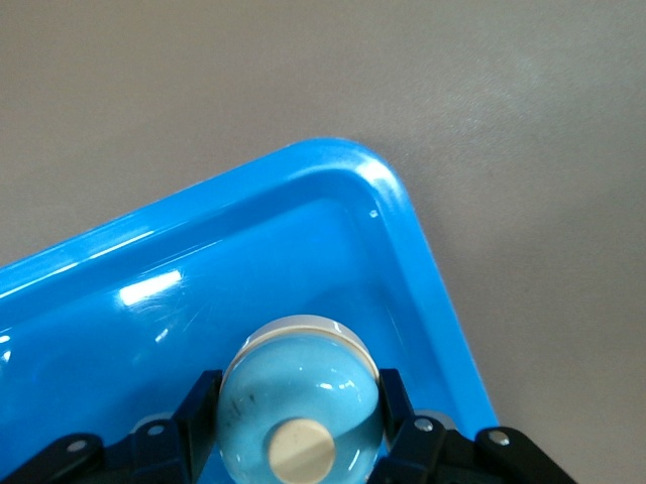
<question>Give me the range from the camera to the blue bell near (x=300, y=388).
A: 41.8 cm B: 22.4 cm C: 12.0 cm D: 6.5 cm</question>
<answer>C</answer>
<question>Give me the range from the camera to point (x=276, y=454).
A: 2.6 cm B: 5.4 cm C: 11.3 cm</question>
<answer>C</answer>
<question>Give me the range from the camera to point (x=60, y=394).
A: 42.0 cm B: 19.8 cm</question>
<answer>B</answer>
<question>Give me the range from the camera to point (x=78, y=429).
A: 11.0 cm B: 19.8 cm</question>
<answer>B</answer>
